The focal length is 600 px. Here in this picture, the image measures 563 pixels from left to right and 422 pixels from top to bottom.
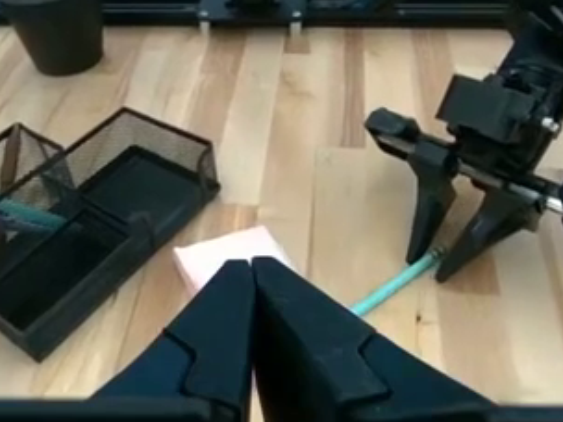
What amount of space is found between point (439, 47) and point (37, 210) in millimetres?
466

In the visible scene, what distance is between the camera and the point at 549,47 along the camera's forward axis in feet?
1.396

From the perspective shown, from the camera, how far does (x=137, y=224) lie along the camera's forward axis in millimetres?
428

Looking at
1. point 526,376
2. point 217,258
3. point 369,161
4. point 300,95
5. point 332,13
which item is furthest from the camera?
point 332,13

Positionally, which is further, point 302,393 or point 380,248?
point 380,248

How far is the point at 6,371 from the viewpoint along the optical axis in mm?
392

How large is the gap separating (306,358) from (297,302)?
1.6 cm

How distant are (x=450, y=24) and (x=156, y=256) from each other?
445mm

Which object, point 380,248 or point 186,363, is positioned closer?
point 186,363

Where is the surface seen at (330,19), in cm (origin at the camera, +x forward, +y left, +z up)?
(69.9, -5.5, 22.2)

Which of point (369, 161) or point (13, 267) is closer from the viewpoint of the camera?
point (13, 267)

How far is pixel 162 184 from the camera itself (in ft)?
1.686

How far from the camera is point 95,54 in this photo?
0.650 m

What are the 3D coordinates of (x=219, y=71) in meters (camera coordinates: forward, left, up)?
(0.643, 0.069, 0.152)

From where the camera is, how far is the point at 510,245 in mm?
475

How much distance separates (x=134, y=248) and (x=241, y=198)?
0.361 ft

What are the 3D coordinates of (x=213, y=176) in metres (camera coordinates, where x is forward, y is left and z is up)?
(0.502, 0.058, 0.029)

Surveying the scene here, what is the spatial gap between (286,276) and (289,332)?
0.064 ft

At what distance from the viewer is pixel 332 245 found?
0.475 m

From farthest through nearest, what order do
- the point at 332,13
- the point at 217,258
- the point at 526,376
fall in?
the point at 332,13 > the point at 217,258 > the point at 526,376

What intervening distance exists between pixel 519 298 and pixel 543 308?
0.015 meters

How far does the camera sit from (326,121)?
22.89 inches

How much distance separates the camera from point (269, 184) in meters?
0.521
